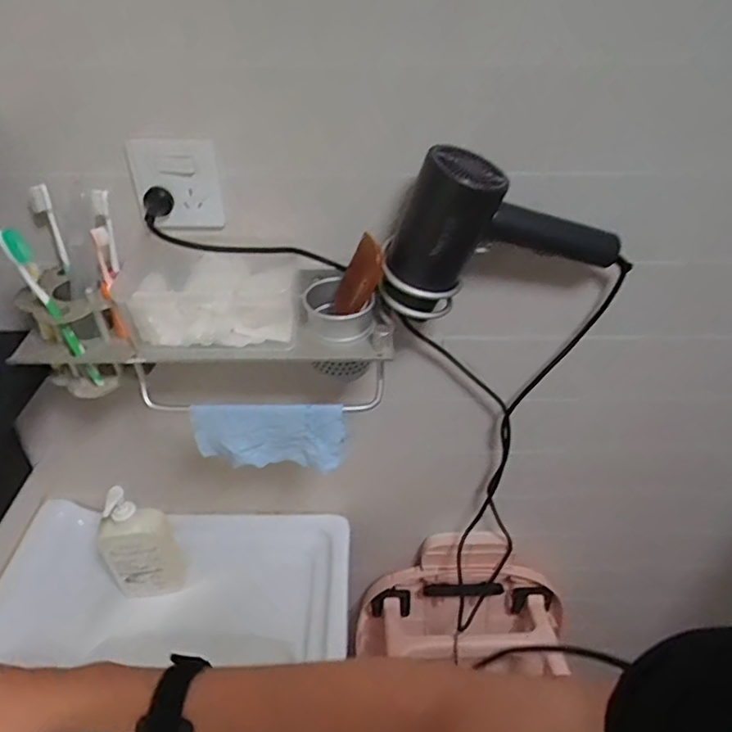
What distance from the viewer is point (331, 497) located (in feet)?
3.05

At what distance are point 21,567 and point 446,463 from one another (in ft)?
2.03

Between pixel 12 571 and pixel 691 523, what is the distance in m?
1.02

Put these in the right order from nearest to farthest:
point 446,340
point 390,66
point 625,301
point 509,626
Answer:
1. point 390,66
2. point 625,301
3. point 446,340
4. point 509,626

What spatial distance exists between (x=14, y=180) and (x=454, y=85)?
443 millimetres

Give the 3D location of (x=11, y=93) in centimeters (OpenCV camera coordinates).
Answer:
(-32.6, -25.1, 52.0)

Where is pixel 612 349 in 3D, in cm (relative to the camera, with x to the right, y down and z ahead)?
(30.5, -2.1, 69.8)

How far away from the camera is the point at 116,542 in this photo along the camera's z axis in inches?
28.76

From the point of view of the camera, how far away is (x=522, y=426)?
2.684ft

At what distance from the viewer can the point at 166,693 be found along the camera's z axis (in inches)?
14.14

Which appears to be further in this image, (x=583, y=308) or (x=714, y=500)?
(x=714, y=500)

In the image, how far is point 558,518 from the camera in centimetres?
92.7

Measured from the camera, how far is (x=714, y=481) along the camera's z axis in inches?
33.07

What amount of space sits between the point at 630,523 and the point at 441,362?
1.549 ft

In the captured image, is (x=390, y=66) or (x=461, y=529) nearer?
(x=390, y=66)

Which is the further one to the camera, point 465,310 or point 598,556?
point 598,556

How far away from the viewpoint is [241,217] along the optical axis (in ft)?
1.99

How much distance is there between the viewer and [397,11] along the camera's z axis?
49.0 cm

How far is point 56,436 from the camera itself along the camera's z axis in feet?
2.57

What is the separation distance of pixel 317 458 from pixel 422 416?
224 mm

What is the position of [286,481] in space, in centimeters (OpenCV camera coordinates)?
(-13.0, 18.7, 91.9)

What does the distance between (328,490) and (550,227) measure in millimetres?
561

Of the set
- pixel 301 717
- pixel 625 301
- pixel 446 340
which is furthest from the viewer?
pixel 446 340
